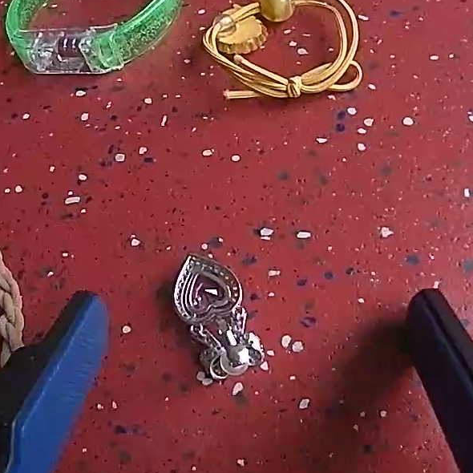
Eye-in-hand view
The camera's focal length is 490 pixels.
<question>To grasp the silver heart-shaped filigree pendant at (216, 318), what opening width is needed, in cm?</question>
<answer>~1.6cm</answer>
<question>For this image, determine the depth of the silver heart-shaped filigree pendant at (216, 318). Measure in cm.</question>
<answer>~12.1cm</answer>
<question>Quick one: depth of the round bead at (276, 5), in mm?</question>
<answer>~171mm</answer>
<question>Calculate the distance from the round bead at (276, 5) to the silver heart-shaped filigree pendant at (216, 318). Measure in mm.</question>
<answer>~110mm</answer>
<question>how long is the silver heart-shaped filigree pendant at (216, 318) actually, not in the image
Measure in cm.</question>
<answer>~3.4cm</answer>
